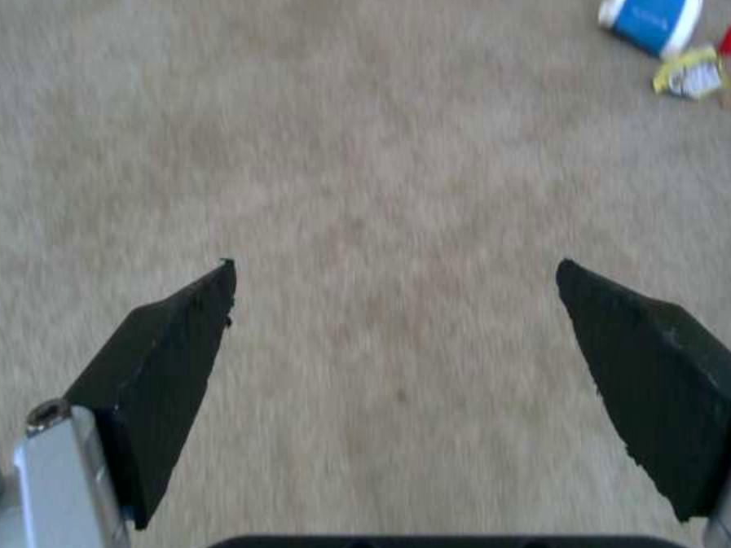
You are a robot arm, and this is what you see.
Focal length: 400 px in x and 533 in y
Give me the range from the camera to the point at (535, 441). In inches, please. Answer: 14.2 in
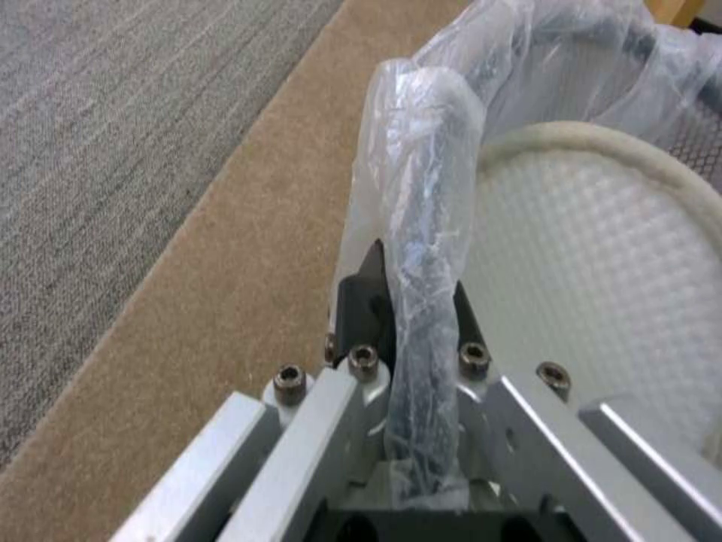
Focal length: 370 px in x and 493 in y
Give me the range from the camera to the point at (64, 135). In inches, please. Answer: 19.0 in
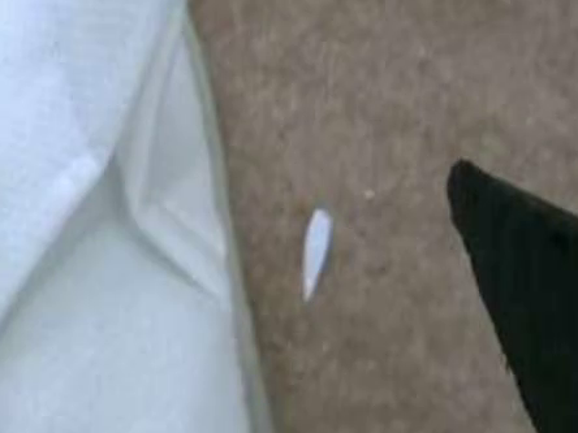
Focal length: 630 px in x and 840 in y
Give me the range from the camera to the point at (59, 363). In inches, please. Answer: 7.9 in
